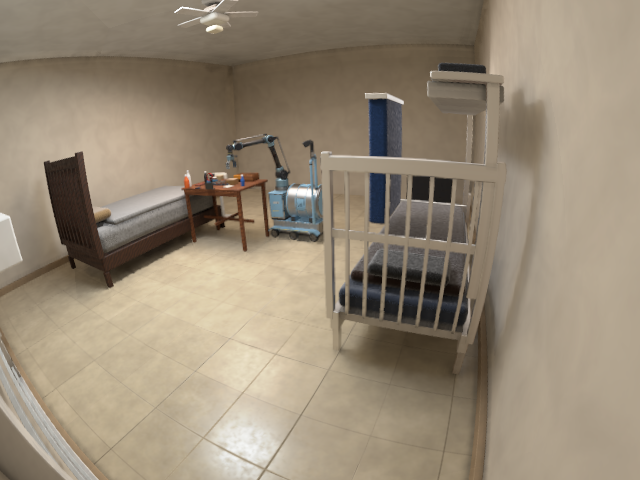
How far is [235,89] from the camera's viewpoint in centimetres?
651.1

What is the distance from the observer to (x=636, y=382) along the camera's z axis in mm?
301

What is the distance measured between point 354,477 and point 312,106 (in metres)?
6.149

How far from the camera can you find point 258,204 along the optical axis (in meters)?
5.877

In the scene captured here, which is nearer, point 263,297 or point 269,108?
point 263,297

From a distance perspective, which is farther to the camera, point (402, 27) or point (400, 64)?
point (400, 64)

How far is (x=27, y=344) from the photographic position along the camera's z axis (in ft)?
6.079

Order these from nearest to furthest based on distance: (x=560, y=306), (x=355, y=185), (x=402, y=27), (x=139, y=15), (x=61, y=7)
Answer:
(x=560, y=306) < (x=61, y=7) < (x=139, y=15) < (x=402, y=27) < (x=355, y=185)

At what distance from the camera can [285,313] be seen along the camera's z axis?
2516 millimetres

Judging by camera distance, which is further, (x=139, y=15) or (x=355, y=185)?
(x=355, y=185)

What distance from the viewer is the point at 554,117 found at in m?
0.894

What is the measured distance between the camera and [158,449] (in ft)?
4.118

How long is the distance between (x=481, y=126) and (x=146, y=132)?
5357 mm

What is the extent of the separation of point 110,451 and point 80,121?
4409mm

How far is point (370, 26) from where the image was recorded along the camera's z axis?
3894 mm

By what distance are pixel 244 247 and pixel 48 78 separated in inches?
150.18

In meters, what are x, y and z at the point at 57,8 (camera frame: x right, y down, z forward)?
(-2.469, -2.178, 1.600)

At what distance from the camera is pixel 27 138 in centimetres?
271.7

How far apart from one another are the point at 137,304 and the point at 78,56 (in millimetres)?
3829

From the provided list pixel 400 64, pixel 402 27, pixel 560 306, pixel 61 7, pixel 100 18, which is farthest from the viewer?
pixel 400 64

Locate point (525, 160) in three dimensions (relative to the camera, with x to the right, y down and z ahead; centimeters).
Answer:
(109.5, -42.4, 138.2)

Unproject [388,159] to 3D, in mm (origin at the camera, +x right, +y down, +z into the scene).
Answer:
(327, -385, 1438)

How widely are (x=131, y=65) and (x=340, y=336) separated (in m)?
5.246
